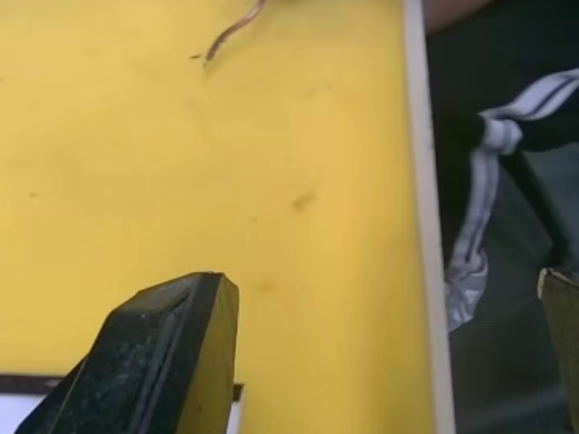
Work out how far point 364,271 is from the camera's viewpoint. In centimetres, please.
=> That's 23 cm.
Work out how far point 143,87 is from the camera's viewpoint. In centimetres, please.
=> That's 30 cm.
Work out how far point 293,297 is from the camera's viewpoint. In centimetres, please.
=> That's 22 cm.
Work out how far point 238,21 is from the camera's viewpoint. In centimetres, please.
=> That's 33 cm.
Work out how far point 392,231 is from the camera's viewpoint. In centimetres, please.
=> That's 24 cm.
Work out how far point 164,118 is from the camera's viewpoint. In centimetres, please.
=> That's 28 cm.
